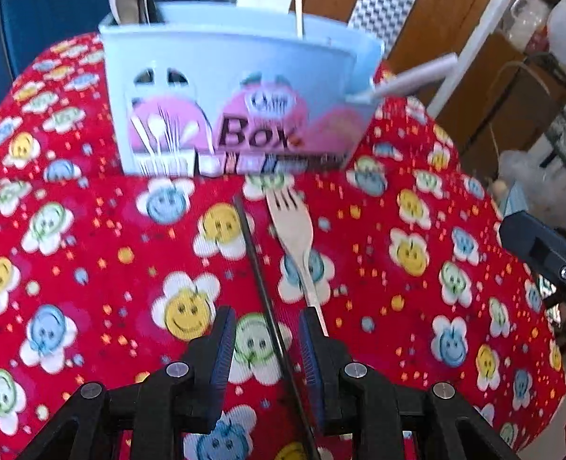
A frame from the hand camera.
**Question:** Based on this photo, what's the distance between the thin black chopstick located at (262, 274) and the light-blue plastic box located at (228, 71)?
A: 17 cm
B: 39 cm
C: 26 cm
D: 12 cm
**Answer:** D: 12 cm

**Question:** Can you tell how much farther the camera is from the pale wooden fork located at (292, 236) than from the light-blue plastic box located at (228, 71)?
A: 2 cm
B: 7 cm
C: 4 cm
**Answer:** C: 4 cm

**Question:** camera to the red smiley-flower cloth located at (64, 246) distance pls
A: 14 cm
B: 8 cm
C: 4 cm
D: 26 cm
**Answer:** A: 14 cm

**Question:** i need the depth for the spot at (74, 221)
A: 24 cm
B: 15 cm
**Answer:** B: 15 cm

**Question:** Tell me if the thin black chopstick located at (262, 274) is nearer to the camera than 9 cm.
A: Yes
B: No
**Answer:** B: No

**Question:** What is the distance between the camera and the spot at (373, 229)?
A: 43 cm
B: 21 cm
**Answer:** B: 21 cm

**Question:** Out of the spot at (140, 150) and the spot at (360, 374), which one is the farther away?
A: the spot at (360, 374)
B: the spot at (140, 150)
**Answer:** B: the spot at (140, 150)

